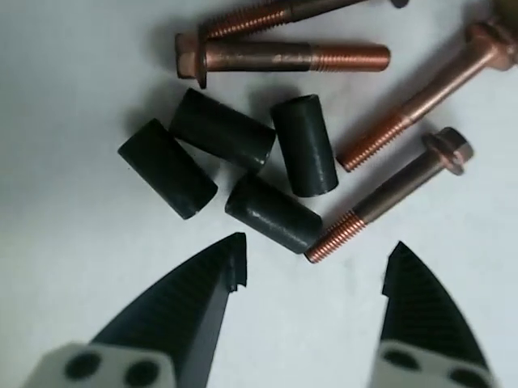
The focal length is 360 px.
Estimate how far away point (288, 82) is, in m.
0.136
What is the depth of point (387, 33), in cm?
13.5
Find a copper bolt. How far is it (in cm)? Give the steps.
Position in the image: (198, 56)
Opposite edges: (176, 59), (378, 71)
Apparent size = sqrt((378 - 176)**2 + (71 - 59)**2) = 202 px
Physical size ~ 7.1 cm
Distance = focal length * physical size / apparent size = 360 * 7.1 / 202 = 12.7 cm
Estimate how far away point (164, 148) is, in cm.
12.5
